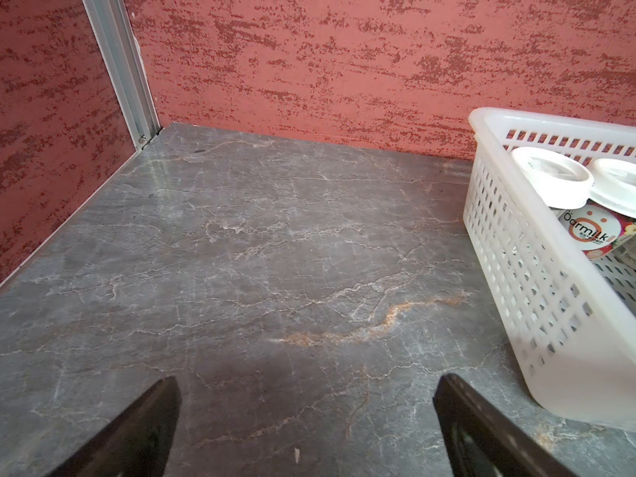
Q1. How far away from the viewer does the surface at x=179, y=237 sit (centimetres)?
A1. roughly 25.3 cm

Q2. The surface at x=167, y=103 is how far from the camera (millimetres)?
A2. roughly 409 mm

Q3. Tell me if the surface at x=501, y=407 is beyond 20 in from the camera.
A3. no

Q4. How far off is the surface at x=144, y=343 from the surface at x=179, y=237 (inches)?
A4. roughly 3.9 in

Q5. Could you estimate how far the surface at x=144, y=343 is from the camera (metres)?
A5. roughly 0.185 m

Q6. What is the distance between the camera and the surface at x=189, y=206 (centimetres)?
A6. roughly 28.5 cm

